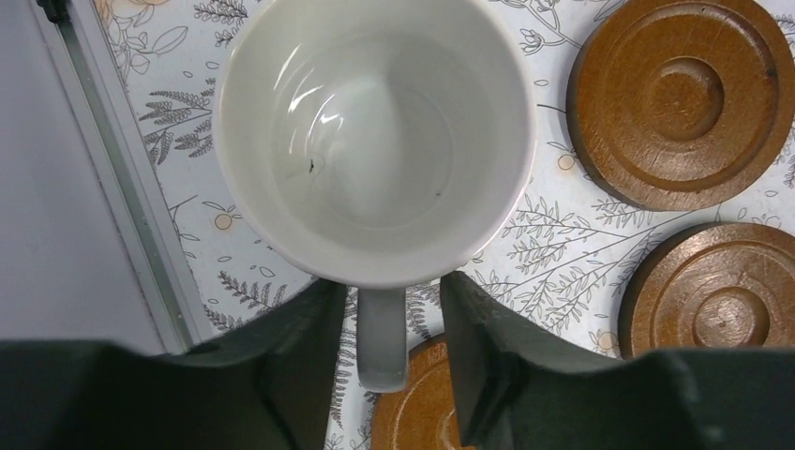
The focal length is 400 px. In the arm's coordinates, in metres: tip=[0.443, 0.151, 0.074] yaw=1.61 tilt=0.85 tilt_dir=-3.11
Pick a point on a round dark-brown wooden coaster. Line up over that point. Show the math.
Round dark-brown wooden coaster: at (680, 97)
Going straight down, the gripper lands at: (393, 279)
Error right in the picture ≈ 0.142 m
Error up in the picture ≈ 0.083 m
Picture right, in the arm's axes = (cos(yaw), sin(yaw)) = (cos(1.61), sin(1.61)) = (-0.039, 0.999)
Picture up, in the arm's axes = (-sin(yaw), cos(yaw)) = (-0.999, -0.039)
Move = error right × picture right + error up × picture up = 0.142 × (-0.039, 0.999) + 0.083 × (-0.999, -0.039) = (-0.088, 0.139) m
Goal = tip + move = (0.443, 0.151) + (-0.088, 0.139) = (0.355, 0.290) m
Length of the move = √((-0.088)² + 0.139²) = 0.165 m
Lined up before the move (within 0.02 m)? 0.165 ≥ 0.02, so no
